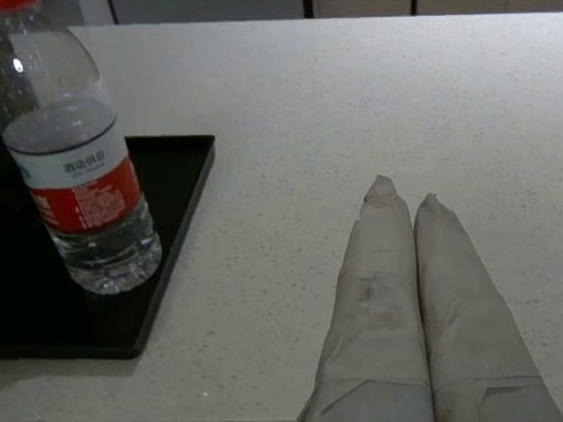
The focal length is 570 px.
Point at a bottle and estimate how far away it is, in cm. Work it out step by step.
Position in the image: (42, 85)
Edges: (4, 143), (109, 98)
Apparent span = sqrt((109 - 4)^2 + (143 - 98)^2) = 114 px
Real span ≈ 6.2 cm
Depth = focal length * real span / apparent span = 570 * 6.2 / 114 = 31.0 cm
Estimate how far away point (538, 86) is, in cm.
59.2
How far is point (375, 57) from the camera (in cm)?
65.3
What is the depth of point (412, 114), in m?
0.559
